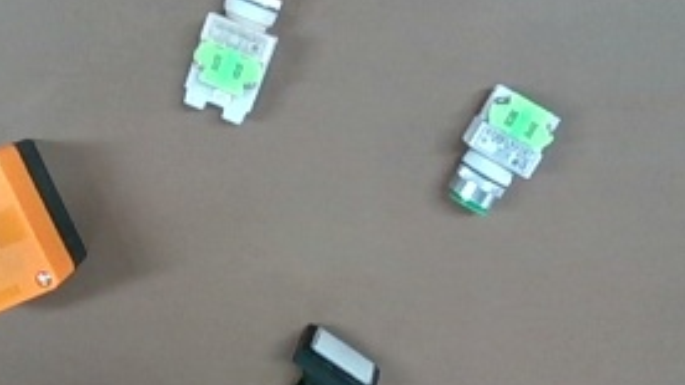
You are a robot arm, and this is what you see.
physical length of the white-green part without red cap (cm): 6.4
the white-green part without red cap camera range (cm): 50.1
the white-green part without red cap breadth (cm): 4.0
